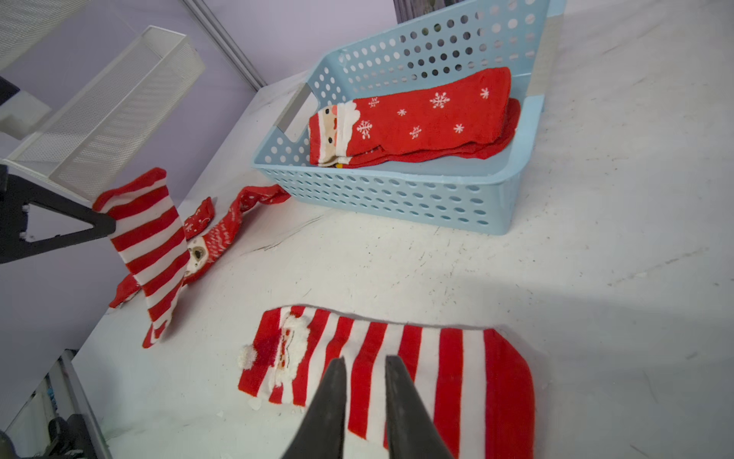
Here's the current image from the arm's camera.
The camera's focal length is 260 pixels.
Operator: Is the socks at (457, 370) inside a full-height crop that spans from the image's right edge to the gripper?
Robot: yes
Operator: Suppose the picture is rotated 180 degrees. Which side of the gripper would the socks at (457, 370) then be on, left or right?
Robot: left
